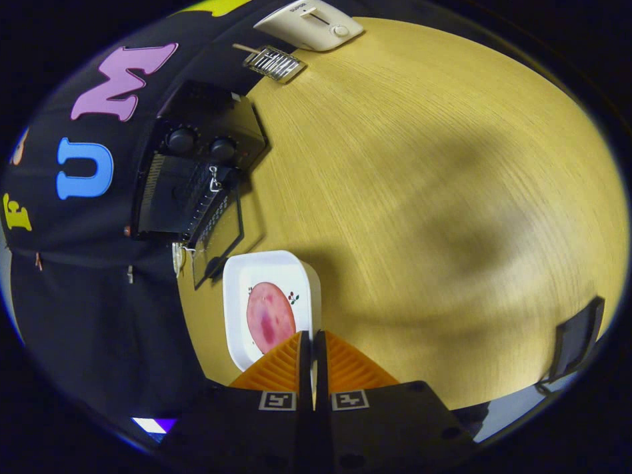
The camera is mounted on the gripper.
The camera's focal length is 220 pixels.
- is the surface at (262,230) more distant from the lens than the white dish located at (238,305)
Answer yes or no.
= yes
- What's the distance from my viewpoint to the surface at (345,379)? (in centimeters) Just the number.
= 8.1
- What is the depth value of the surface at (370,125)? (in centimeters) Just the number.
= 20.6
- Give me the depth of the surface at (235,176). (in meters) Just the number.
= 0.330
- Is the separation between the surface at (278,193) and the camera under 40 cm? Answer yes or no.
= yes
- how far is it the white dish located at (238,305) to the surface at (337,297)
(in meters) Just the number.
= 0.121
